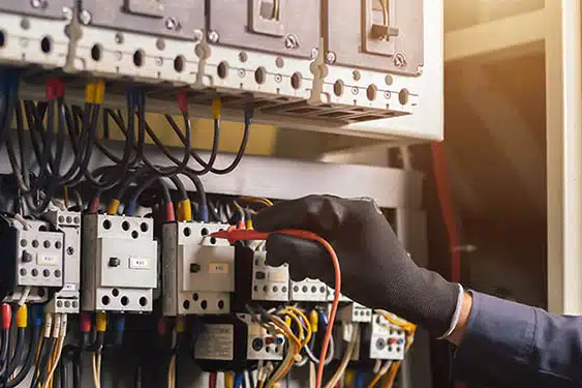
Work out which of pixel (x=7, y=17) and pixel (x=13, y=309) is closer to the camera. Answer in JSON.
Answer: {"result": "pixel (x=7, y=17)"}
How far away from the viewer does the black glove at (x=359, y=258) sit? (Unit: metres) No need to be exact. Answer in JSON.
Answer: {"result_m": 1.3}
distance camera pixel (x=475, y=310)
(Unit: metres) No need to be exact. Answer in JSON.
Answer: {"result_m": 1.3}
Less than 4 meters between the lens and pixel (x=464, y=106)? Answer in JSON.
Answer: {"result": true}
